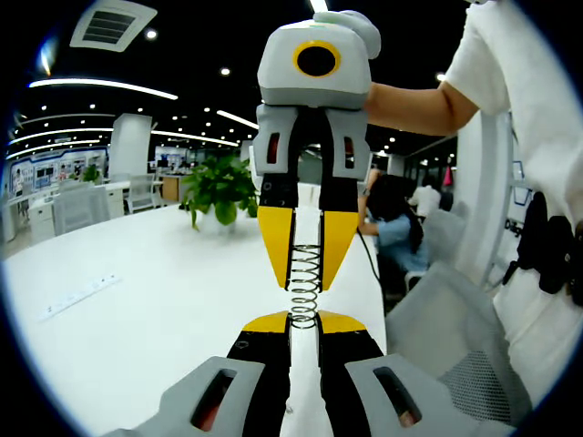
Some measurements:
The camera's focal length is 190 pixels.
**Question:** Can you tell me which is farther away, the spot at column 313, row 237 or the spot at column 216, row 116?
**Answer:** spot at column 216, row 116

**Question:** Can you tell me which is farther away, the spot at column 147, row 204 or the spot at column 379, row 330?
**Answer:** spot at column 147, row 204

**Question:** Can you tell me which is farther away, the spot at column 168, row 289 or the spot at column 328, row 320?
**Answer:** spot at column 168, row 289

